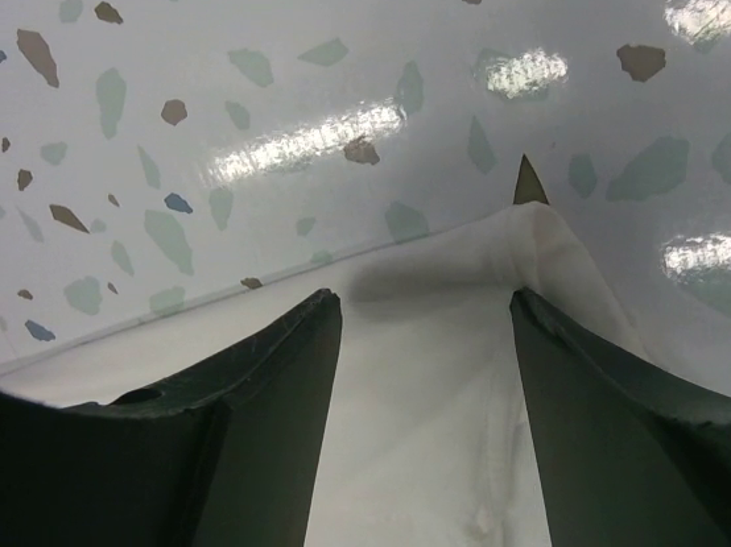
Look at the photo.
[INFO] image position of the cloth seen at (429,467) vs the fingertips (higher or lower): lower
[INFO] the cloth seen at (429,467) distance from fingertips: 8cm
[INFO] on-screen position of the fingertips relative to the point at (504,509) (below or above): above
